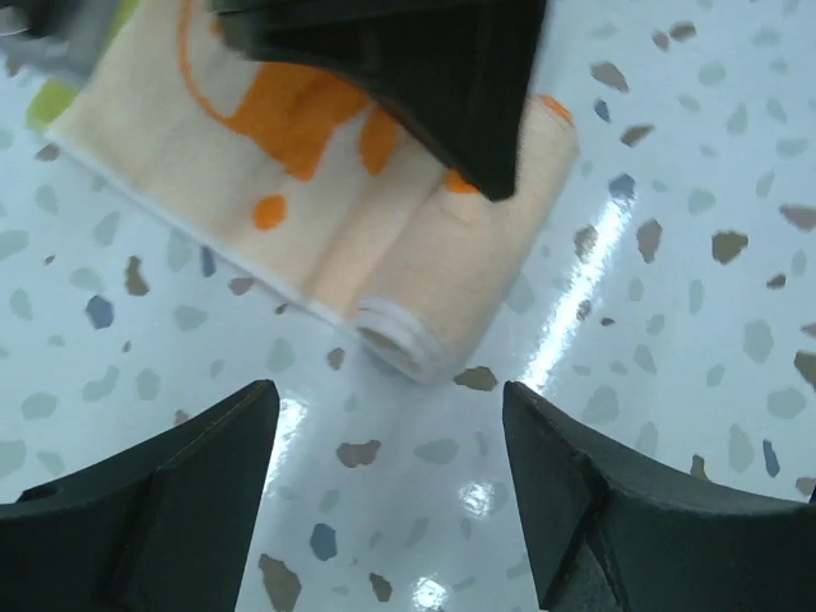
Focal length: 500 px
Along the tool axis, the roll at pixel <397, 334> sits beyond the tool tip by 34mm.
